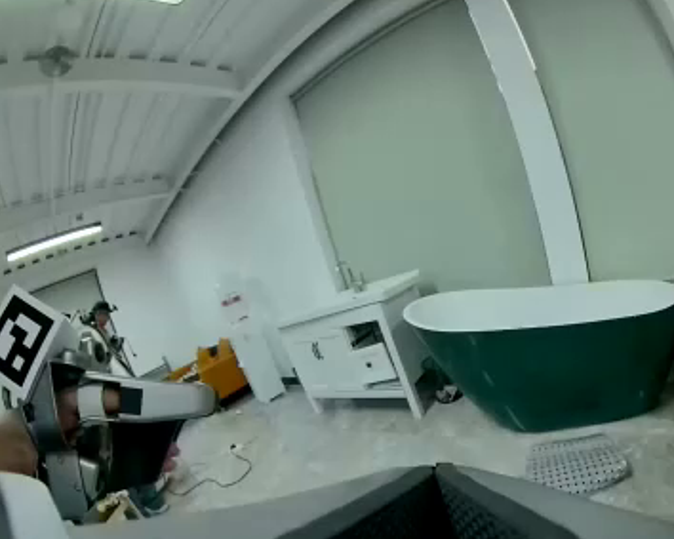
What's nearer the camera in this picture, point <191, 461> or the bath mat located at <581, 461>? The bath mat located at <581, 461>, by the look of it.
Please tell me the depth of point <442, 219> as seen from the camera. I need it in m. Looks like 1.72 m.
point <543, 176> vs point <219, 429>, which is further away The farther one is point <219, 429>.
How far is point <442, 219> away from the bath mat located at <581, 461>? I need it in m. Close to 1.49 m.
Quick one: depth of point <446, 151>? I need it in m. Around 1.63 m.
